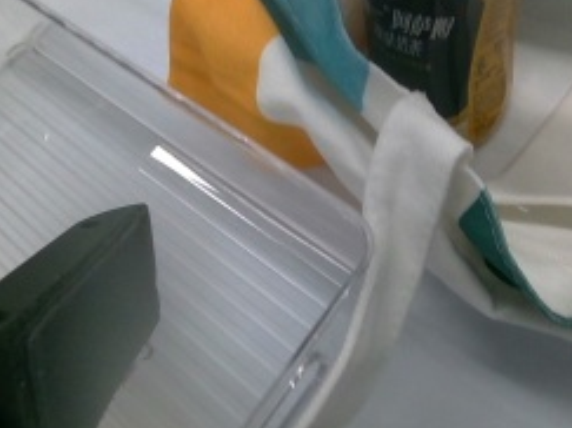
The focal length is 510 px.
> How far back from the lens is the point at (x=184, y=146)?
Approximately 0.246 meters.
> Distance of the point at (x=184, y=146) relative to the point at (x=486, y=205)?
~0.158 meters
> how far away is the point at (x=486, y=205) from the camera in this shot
Close to 0.126 meters.
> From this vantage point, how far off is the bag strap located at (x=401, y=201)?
It's 0.134 meters away.
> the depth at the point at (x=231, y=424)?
0.198 meters.
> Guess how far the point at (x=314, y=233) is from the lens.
About 0.214 meters from the camera.
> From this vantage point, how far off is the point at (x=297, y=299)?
Roughly 0.207 meters from the viewpoint.
